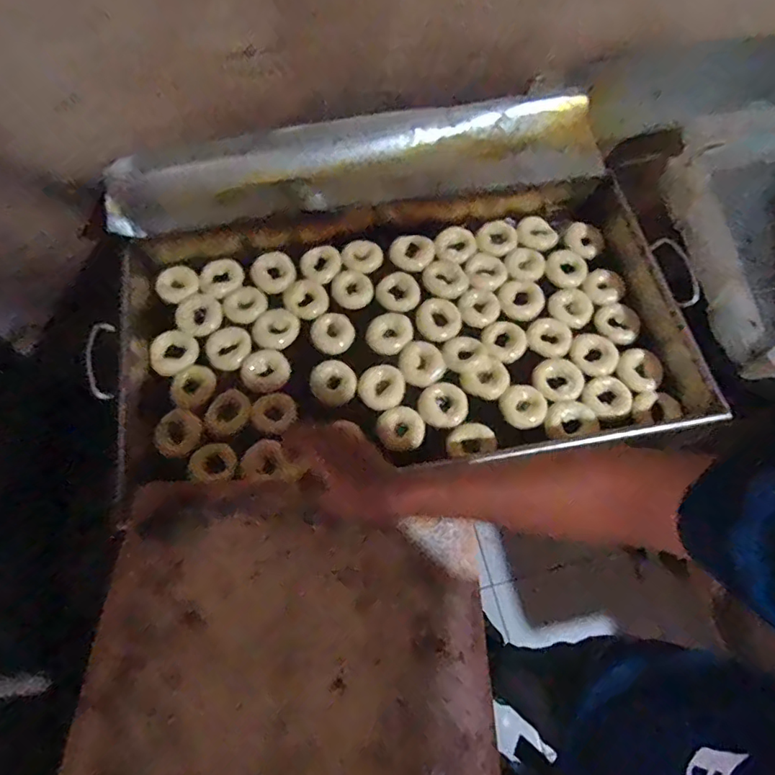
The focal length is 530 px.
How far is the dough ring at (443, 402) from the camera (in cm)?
85.4
